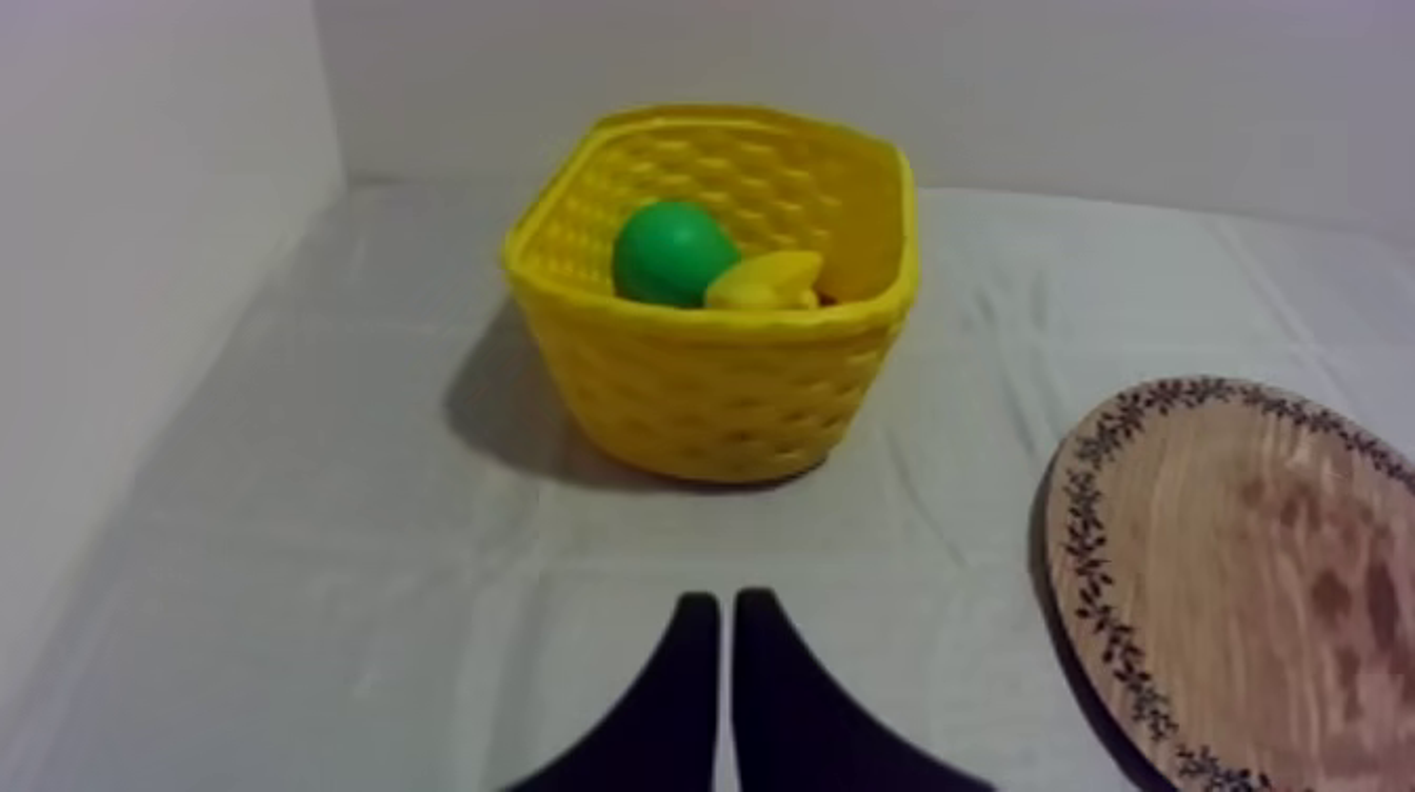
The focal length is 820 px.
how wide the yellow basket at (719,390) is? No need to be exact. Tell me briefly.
Measured across, the yellow basket at (719,390) comes to 7 inches.

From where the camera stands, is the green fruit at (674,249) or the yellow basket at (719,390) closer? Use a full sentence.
Comparing the green fruit at (674,249) and the yellow basket at (719,390), the smaller distance from the camera belongs to the yellow basket.

